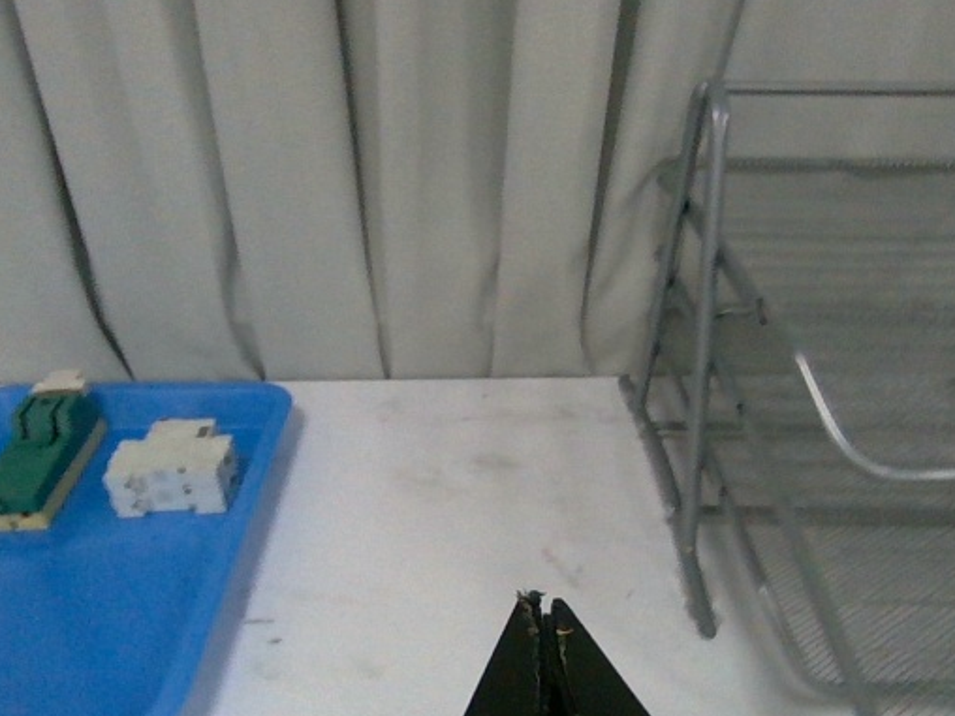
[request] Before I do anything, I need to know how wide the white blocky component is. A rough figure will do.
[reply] 83 mm.
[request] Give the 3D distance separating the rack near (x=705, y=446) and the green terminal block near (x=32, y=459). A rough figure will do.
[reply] 446 mm.
